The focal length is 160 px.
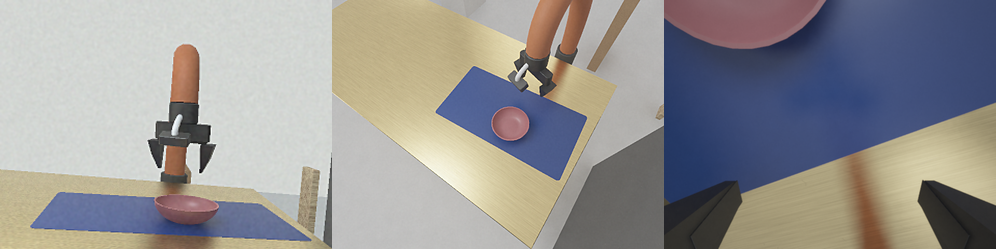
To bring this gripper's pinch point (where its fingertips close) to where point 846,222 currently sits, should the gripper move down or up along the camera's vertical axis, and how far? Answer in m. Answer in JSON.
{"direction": "down", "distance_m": 0.094}

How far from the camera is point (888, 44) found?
13.1 cm

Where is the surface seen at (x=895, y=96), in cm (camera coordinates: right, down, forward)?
(6.1, -2.6, 14.7)

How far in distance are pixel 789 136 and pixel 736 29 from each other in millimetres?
98

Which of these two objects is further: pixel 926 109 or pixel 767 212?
pixel 767 212

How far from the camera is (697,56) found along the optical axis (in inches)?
5.35

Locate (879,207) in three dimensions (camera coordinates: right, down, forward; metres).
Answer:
(0.063, 0.106, 0.201)

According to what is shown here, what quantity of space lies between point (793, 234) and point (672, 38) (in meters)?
0.256

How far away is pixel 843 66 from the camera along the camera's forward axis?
0.453ft

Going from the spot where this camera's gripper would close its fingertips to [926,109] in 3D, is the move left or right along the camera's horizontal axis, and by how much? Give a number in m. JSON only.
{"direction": "right", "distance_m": 0.093}

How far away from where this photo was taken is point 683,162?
0.177 metres

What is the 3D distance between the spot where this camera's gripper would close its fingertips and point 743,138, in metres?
0.121

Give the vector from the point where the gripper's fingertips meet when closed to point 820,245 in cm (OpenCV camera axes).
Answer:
(-1.4, 14.0, 14.2)

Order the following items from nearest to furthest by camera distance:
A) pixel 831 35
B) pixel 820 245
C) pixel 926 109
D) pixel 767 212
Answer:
pixel 831 35 → pixel 926 109 → pixel 767 212 → pixel 820 245

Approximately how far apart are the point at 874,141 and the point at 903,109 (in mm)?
42

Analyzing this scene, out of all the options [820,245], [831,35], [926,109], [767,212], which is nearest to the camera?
[831,35]

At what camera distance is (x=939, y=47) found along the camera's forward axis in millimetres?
131

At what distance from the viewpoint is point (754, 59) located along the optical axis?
13.6 cm

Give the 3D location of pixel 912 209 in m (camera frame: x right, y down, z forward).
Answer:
(0.106, 0.109, 0.202)

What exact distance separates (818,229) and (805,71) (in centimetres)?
20.7

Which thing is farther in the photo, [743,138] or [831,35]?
[743,138]

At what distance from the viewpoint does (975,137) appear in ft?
0.535

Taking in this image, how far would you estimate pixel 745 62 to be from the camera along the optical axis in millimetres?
137

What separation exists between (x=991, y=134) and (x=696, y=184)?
33.2 centimetres

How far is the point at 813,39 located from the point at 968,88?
0.478ft

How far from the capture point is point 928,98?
0.484 ft
